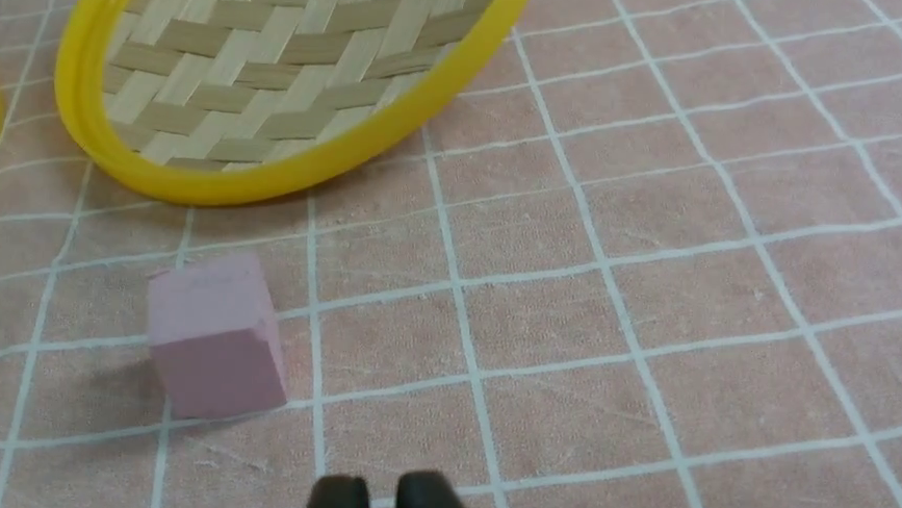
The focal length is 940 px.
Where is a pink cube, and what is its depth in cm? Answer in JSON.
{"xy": [214, 339], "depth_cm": 26.7}
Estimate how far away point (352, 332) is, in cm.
30.6
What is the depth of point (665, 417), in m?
0.261
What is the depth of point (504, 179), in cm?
35.2
